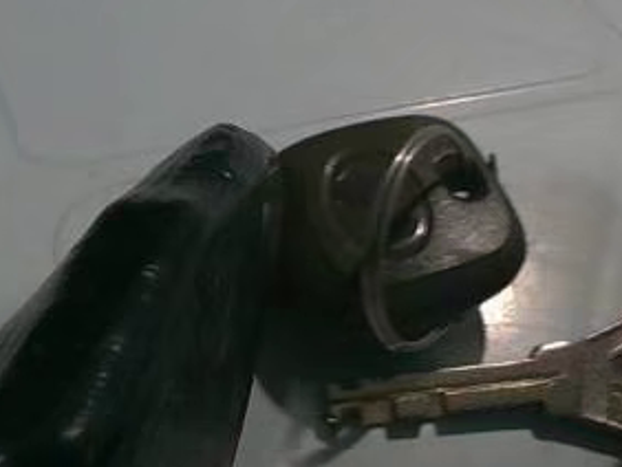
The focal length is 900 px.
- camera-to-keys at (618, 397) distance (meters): 0.110
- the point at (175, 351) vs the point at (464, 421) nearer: point at (175, 351)
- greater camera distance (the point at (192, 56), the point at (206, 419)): point at (192, 56)
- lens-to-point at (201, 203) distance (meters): 0.079
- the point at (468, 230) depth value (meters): 0.104
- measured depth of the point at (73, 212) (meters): 0.126
